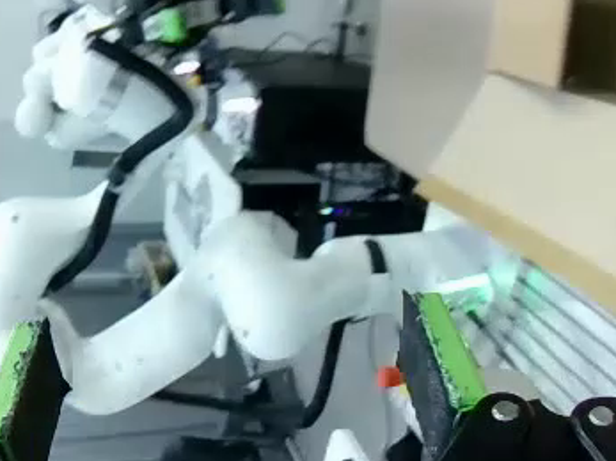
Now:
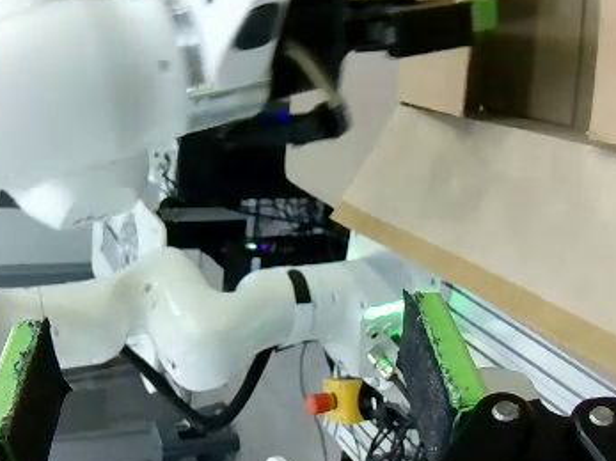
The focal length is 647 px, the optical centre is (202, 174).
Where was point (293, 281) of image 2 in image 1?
[370, 250]
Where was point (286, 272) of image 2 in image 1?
[363, 241]
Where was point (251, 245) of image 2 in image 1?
[325, 210]
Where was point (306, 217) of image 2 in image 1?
[382, 182]
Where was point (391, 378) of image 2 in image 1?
hidden
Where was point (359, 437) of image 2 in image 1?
hidden
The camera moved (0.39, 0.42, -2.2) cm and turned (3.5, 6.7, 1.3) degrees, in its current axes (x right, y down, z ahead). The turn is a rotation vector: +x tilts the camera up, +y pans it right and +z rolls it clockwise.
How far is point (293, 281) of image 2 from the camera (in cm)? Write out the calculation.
Match in image 1: (370, 250)
Lens distortion: small
Corrected for the turn = (370, 250) rotated by (-3.5, -6.7, -1.3) degrees = (294, 285)
Parallax in y = 285 − 281 = 4 px, too small to triangulate
Estimated depth ≈ 86.6 cm
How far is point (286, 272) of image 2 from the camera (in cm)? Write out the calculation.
Match in image 1: (363, 241)
Lens distortion: small
Corrected for the turn = (363, 241) rotated by (-3.5, -6.7, -1.3) degrees = (287, 277)
Parallax in y = 277 − 272 = 5 px, too small to triangulate
Estimated depth ≈ 88.1 cm
